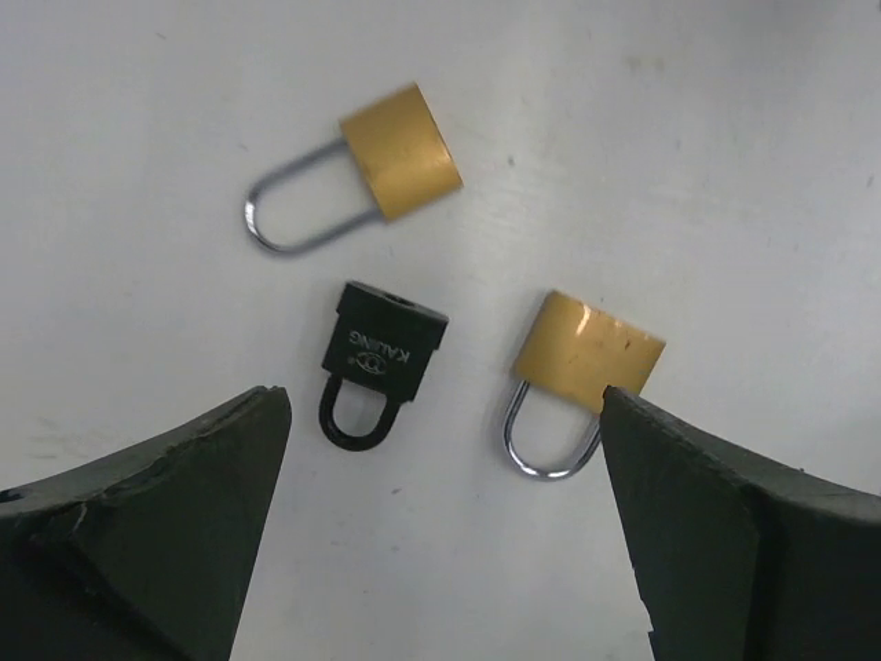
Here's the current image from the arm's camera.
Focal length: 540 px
Can you tell if your hand is to the right of the black padlock near (387, 336)?
(A) Yes
(B) No
Answer: A
Take the brass padlock near (393, 138) as the reference point: in the frame, is the black padlock near (387, 336) up or down from it?
(A) up
(B) down
Answer: B
Is the end effector's horizontal position to the right of the brass padlock near (393, 138)?
(A) Yes
(B) No
Answer: A
